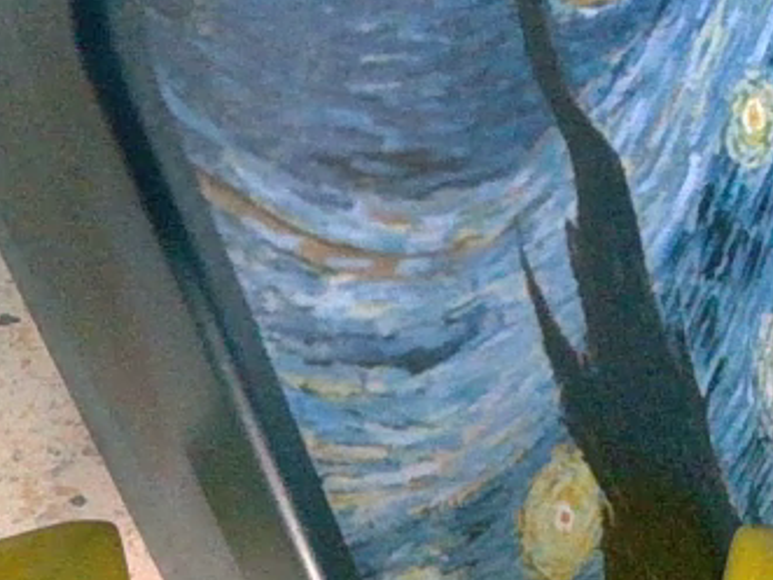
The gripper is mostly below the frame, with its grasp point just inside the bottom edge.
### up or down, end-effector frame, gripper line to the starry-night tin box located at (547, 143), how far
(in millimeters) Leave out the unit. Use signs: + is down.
-48

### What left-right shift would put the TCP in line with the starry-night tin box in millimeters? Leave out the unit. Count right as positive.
9

